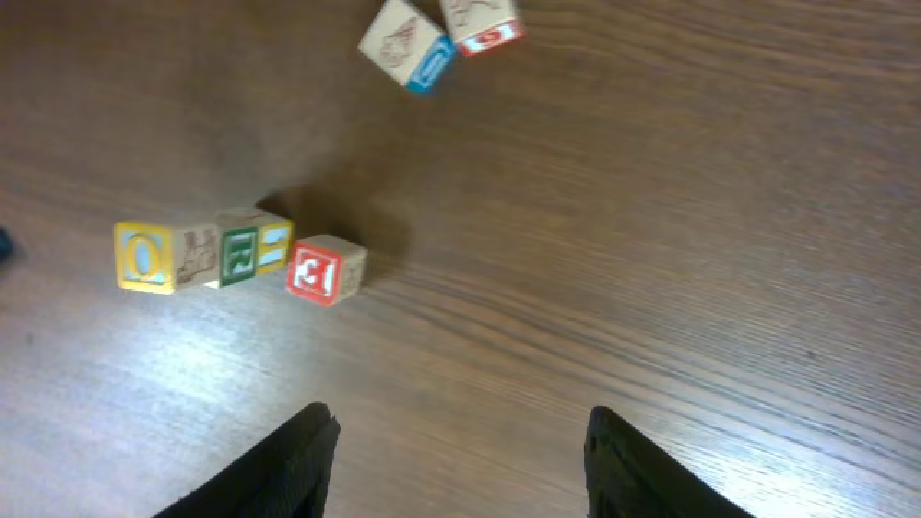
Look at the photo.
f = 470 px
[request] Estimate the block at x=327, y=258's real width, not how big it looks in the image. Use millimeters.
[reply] 40 millimeters
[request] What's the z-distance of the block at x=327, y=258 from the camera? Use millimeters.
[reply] 250 millimeters
